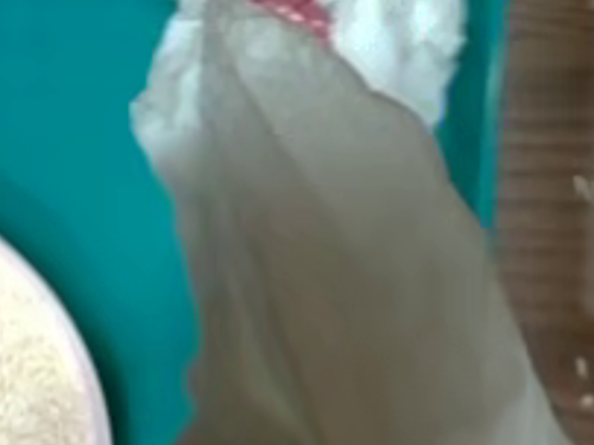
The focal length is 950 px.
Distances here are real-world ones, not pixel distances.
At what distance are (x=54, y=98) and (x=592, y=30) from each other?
0.182m

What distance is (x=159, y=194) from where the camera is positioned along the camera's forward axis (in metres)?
0.320

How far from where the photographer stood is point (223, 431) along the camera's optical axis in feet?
0.365

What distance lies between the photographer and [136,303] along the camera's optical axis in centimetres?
32.0

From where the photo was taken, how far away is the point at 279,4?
0.290m

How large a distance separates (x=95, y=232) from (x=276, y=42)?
0.692 ft

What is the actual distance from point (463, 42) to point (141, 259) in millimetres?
128

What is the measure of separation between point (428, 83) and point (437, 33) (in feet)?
0.051

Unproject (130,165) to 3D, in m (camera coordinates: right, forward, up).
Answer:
(-0.055, 0.322, 0.019)

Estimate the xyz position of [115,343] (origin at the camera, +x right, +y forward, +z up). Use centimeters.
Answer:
(-6.1, 32.0, -4.1)

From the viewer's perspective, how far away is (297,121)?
121 millimetres

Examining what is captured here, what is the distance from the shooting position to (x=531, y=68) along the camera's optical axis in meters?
0.319

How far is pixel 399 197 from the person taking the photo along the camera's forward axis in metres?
0.123

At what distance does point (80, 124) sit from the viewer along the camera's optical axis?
0.323m

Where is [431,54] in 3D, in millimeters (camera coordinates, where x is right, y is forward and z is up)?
(43, 302, 53)

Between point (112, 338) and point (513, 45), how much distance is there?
16.7 centimetres

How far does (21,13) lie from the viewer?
0.326m

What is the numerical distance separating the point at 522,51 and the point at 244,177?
0.224 metres
